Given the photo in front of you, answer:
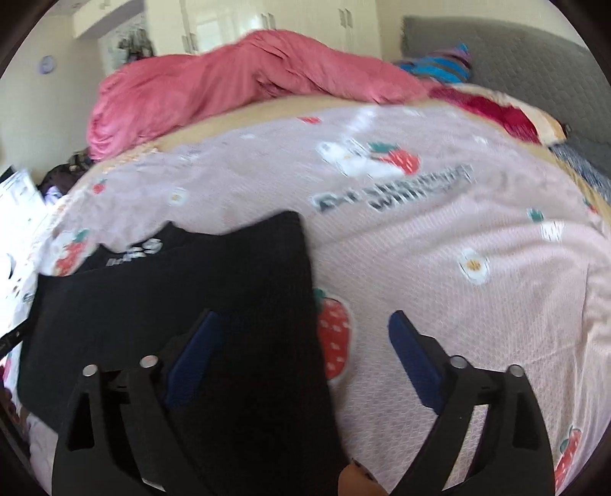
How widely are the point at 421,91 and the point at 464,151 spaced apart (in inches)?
24.52

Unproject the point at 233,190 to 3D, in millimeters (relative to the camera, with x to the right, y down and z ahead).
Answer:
(-93, -80, 295)

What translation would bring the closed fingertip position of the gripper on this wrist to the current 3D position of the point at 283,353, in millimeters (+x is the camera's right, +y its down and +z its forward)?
(-13, 27, 6)

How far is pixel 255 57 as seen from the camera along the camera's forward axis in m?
0.744

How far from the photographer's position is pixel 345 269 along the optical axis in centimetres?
18.7

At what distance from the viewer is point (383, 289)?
16.9cm

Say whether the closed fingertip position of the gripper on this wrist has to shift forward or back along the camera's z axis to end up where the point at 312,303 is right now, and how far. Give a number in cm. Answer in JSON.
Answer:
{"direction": "forward", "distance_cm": 3.0}

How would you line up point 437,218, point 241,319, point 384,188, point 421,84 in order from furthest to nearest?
point 421,84, point 384,188, point 437,218, point 241,319

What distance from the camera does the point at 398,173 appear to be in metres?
0.286

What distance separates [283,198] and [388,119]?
0.378 m

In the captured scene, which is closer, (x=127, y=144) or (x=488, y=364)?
(x=488, y=364)

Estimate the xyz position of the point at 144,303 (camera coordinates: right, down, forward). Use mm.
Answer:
(-145, 48, 175)

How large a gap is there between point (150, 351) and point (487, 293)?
0.273 m

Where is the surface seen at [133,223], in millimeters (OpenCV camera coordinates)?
(-256, -41, 283)

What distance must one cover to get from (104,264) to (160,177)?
0.227m

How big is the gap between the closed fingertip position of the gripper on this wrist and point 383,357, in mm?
60

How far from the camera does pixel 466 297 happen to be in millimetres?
150

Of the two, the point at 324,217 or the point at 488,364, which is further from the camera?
the point at 324,217

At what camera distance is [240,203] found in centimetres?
27.1

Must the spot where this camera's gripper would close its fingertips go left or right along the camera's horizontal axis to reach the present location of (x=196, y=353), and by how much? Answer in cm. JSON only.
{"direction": "left", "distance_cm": 4.6}

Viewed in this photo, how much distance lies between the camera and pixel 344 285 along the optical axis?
17.7cm

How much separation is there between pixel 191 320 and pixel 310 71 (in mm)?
1061

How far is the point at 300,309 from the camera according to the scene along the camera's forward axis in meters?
0.157

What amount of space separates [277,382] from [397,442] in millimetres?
81

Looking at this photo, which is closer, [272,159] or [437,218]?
[437,218]

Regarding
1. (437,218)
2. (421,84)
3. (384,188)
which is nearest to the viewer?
(437,218)

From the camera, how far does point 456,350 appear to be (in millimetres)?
124
